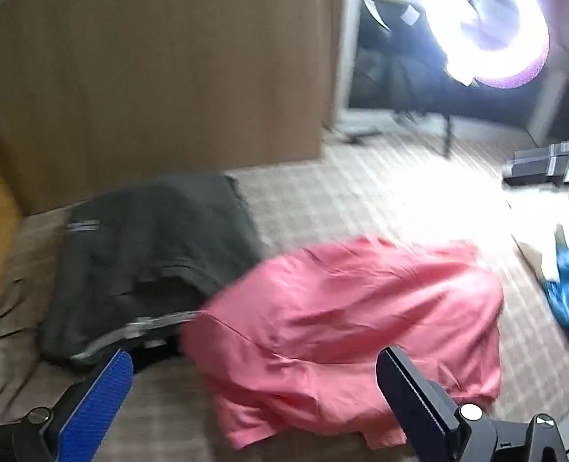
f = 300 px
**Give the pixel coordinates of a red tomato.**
This photo doesn't show any red tomato.

**Tell me how far into the scene the dark folded clothes at pixel (151, 252) sits, measured from the camera. [cm] Answer in a sentence.**
The distance from the camera to the dark folded clothes at pixel (151, 252) is 30.2 centimetres.

